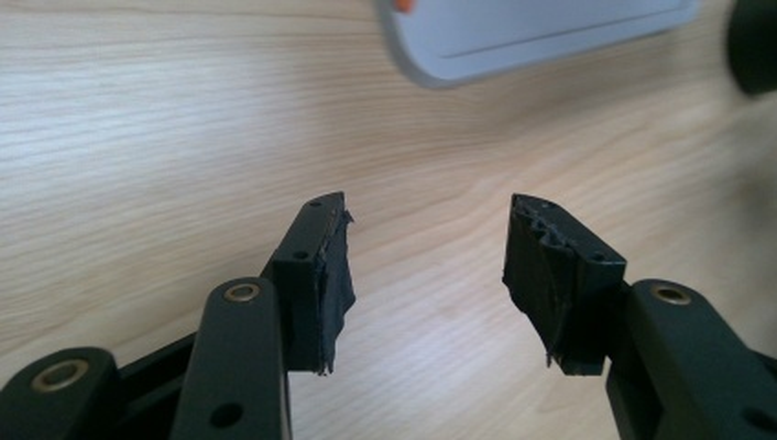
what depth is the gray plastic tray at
17.2 centimeters
